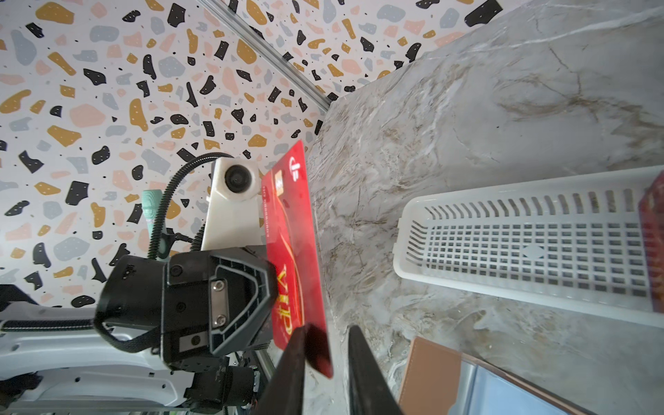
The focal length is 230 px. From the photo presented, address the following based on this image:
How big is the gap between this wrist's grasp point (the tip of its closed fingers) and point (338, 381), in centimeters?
32.1

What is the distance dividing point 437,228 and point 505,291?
0.420 feet

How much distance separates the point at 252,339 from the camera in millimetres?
153

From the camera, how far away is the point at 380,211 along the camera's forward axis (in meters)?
0.425

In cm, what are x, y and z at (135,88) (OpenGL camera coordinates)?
(-49.8, 28.7, -60.4)

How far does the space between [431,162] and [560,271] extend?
215 millimetres

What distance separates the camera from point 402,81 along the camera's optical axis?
54.7 cm

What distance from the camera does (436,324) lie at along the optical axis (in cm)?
27.8

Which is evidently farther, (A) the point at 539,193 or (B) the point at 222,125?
(B) the point at 222,125

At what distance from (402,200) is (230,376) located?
45.6 cm

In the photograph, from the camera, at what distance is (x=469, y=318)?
0.837ft

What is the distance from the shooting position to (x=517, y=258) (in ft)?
0.788

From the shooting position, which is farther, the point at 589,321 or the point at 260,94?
the point at 260,94

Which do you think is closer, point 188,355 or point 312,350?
point 312,350

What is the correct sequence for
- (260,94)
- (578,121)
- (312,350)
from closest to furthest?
(312,350)
(578,121)
(260,94)

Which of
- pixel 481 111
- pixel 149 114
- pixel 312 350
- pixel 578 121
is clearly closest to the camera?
pixel 312 350

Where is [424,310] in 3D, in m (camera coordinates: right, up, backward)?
(0.124, -0.123, -0.295)

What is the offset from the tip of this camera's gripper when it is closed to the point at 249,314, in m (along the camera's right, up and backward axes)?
(-0.045, -0.007, -0.039)

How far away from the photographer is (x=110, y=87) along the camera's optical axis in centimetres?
58.0

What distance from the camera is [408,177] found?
1.339ft

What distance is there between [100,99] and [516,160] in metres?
0.865

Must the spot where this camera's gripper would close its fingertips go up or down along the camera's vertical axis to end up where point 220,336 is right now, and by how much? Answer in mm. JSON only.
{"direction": "down", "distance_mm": 28}

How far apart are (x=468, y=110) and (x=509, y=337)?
30.0 centimetres

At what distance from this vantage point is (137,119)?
0.611 meters

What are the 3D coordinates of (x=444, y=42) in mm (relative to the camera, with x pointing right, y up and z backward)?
(251, 325, -494)

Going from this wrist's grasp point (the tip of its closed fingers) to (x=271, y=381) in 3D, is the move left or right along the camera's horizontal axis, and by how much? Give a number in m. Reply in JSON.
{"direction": "left", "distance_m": 0.017}

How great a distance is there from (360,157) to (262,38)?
49.9 centimetres
